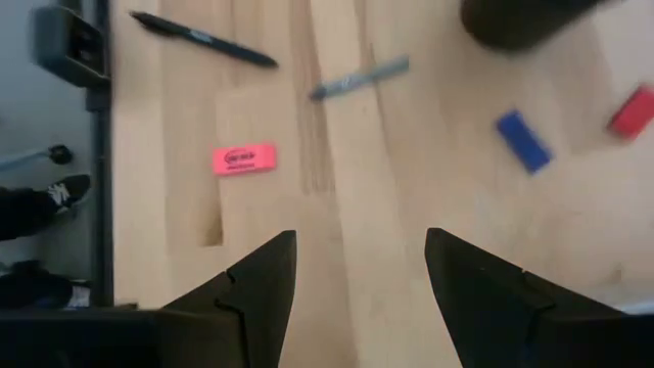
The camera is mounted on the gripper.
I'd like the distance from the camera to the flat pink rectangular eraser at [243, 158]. Approx. 268 millimeters
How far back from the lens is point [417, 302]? Approx. 246 millimeters
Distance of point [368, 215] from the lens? Approx. 259 millimeters
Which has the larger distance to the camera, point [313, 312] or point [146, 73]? Point [146, 73]
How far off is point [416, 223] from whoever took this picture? Approx. 255 millimeters
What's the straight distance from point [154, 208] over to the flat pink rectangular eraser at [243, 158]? Approx. 84 millimeters
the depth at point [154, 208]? Approx. 270 millimeters
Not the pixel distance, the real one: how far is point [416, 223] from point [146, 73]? Approx. 265 millimeters
